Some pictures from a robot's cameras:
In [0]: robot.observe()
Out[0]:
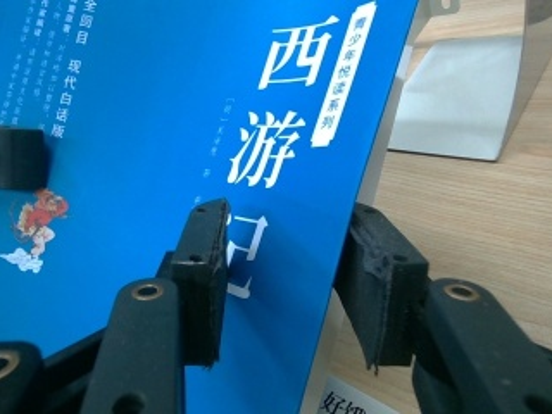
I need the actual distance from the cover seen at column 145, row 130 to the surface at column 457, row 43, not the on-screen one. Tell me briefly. Looks like 28 cm.
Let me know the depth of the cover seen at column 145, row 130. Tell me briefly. Somewhere near 12 cm.
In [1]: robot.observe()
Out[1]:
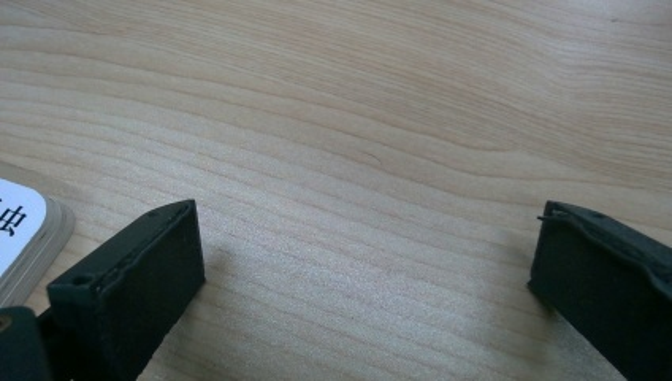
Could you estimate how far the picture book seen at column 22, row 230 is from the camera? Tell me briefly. It's roughly 9 cm from the lens.
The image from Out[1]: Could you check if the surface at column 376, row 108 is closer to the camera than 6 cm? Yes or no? No.
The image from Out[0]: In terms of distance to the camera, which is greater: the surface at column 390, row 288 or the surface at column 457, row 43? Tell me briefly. The surface at column 457, row 43.
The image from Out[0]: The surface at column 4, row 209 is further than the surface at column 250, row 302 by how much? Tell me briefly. It's 7 cm farther away.
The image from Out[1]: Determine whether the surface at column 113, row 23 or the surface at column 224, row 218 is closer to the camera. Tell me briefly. Closer: the surface at column 224, row 218
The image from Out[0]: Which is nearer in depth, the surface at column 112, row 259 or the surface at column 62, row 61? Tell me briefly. The surface at column 112, row 259 sits closer.
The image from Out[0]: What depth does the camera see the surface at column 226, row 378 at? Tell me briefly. 9 cm, roughly.
